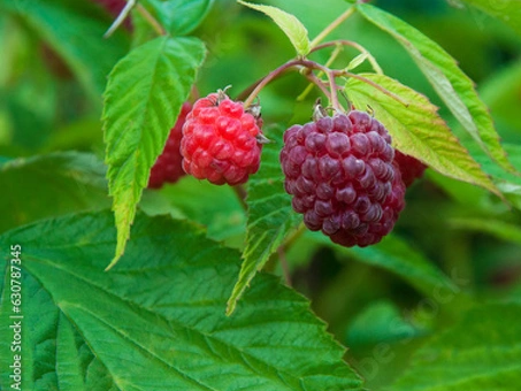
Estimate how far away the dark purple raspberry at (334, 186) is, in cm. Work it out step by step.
Edge pixels: (351, 110), (351, 247)
Physical size ~ 2.1 cm
Size in the image = 247 - 110 = 137 px
Focal length ~ 2160 px
Depth = focal length * physical size / size in the image = 2160 * 2.1 / 137 = 33.1 cm
